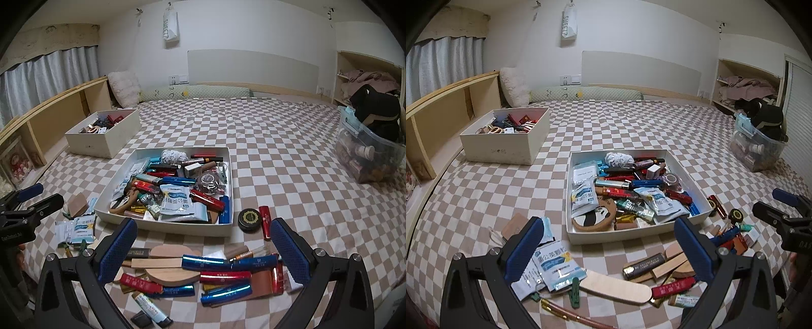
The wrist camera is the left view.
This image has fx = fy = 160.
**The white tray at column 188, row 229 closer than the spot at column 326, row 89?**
yes

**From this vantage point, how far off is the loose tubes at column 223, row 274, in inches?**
It's about 8.2 in away.

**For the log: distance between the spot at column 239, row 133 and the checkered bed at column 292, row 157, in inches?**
Roughly 9.4 in.

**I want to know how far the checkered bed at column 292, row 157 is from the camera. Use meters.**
I'd estimate 0.481 m.

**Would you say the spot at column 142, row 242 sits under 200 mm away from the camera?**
no

